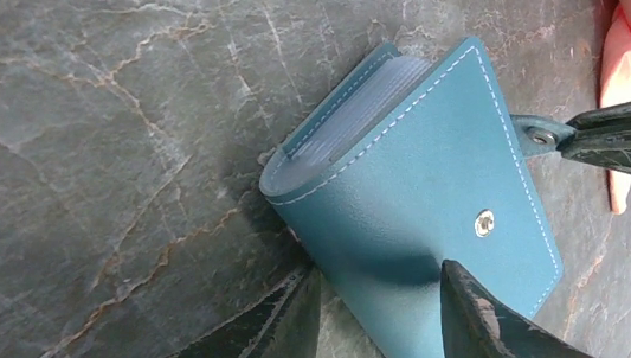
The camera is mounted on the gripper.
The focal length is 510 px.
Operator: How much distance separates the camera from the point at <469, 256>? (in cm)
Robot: 15.2 cm from the camera.
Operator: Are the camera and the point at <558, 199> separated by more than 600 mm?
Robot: no
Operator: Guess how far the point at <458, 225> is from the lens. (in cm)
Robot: About 14.7 cm from the camera.
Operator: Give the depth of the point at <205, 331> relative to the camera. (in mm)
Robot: Roughly 130 mm.
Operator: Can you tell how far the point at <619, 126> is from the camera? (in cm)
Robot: Approximately 14.2 cm.
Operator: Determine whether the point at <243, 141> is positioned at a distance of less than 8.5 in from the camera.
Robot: yes
